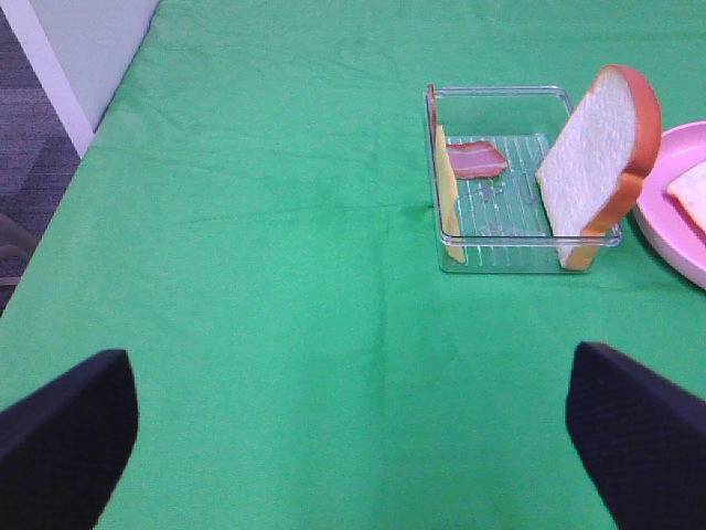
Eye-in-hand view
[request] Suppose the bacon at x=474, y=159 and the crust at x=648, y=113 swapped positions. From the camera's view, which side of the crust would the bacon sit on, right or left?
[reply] Right
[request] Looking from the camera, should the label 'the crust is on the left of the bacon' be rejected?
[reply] Yes
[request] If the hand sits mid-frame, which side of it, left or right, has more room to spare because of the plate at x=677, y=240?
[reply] Left
